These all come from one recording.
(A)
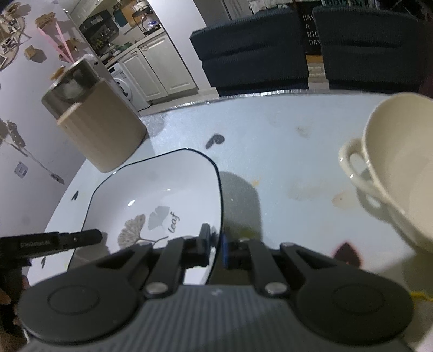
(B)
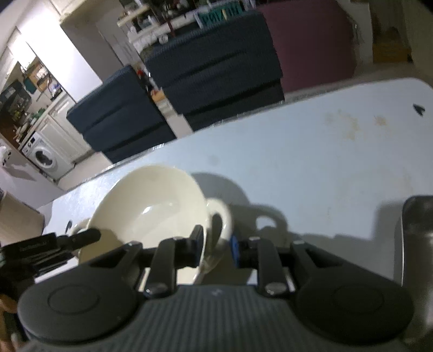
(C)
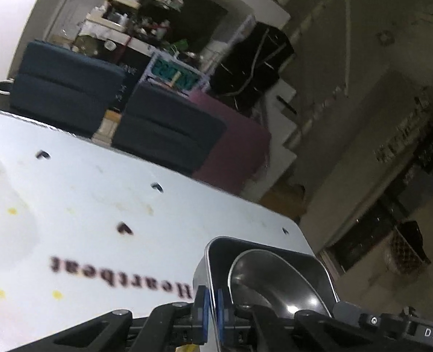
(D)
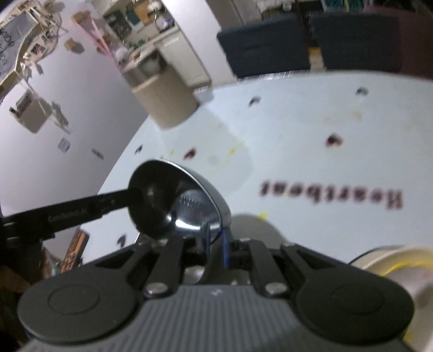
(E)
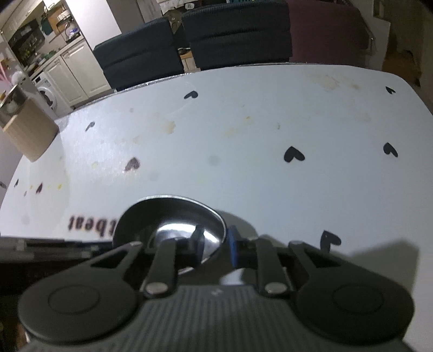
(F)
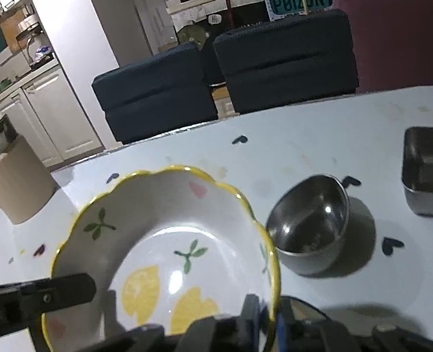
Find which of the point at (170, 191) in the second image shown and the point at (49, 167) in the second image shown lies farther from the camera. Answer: The point at (49, 167) in the second image shown.
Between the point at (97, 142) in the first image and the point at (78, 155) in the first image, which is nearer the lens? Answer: The closer one is the point at (97, 142) in the first image.
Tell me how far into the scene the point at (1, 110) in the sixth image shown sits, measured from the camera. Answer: 92.3 inches from the camera.
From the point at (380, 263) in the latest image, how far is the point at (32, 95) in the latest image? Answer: Straight line: 104.7 inches.
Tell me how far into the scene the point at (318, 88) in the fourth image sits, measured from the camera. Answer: The point at (318, 88) in the fourth image sits about 15.1 inches away.
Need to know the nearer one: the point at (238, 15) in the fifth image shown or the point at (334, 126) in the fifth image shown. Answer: The point at (334, 126) in the fifth image shown is in front.
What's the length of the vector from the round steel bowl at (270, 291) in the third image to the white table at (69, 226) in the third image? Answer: Best guess: 12.3 inches.
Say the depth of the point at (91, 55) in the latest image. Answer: It's about 80.5 inches away.
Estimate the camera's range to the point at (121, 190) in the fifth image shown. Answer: It's roughly 10.7 inches from the lens.
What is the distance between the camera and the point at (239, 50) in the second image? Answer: 20.6 inches, roughly.
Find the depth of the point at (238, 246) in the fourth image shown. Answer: Approximately 3.6 inches.
